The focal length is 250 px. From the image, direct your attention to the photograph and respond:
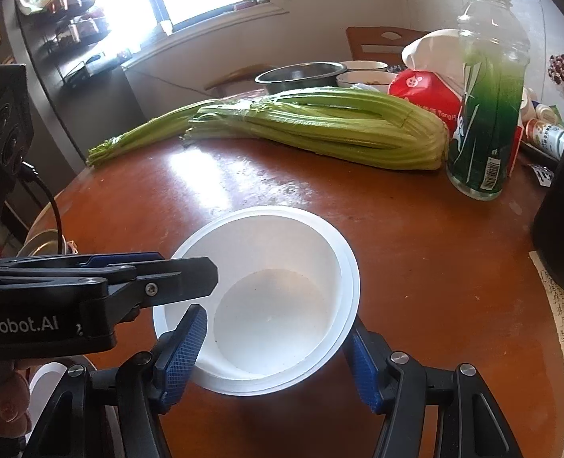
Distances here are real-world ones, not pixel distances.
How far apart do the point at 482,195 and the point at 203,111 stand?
1.379ft

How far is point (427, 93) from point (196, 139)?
1.197 ft

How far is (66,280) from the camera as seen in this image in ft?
0.15

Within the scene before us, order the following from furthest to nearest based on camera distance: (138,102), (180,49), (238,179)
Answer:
(138,102)
(180,49)
(238,179)

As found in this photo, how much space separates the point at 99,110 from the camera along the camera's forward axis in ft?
2.68

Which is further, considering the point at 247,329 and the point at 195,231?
the point at 195,231

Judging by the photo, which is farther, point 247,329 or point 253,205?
point 253,205

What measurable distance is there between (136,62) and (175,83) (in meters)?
0.28

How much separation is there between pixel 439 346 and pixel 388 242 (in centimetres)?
8.8

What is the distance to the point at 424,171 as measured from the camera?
0.752 feet

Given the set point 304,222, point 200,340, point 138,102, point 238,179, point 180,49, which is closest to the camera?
point 200,340

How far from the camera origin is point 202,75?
1071 millimetres

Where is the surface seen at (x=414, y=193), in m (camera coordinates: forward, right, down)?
(0.210, 0.126, -0.035)

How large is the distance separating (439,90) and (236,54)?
1143 mm

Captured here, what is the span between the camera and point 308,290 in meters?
0.15

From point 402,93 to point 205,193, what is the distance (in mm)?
271

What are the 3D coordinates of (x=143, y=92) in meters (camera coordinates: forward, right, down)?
(1.082, -0.774, -0.796)

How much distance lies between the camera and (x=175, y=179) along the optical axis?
318 mm

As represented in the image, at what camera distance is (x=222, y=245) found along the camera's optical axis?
0.503 ft

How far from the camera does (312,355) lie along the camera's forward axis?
3.43 inches

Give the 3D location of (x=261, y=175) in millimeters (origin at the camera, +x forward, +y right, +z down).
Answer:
(275, -23, -60)

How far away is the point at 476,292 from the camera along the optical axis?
0.437 ft

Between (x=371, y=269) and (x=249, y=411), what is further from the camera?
(x=371, y=269)
